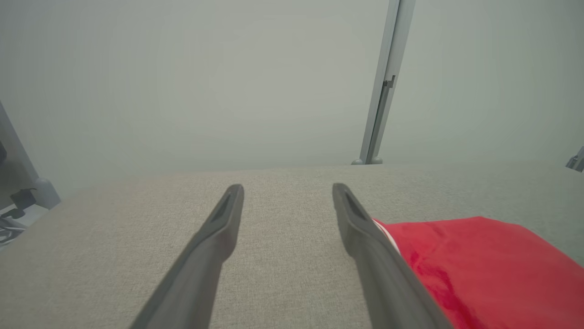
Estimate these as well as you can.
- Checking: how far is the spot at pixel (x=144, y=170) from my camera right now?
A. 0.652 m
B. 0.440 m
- A
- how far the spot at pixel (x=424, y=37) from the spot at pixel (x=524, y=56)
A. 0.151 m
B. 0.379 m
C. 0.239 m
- B
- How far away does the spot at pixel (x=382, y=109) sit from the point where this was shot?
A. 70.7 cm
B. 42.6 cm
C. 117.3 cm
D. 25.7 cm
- A
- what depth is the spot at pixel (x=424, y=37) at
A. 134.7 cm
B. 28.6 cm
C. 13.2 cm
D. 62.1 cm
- D
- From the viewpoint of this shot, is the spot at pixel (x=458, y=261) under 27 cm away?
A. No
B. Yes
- B
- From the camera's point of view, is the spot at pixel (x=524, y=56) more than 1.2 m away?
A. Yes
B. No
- B
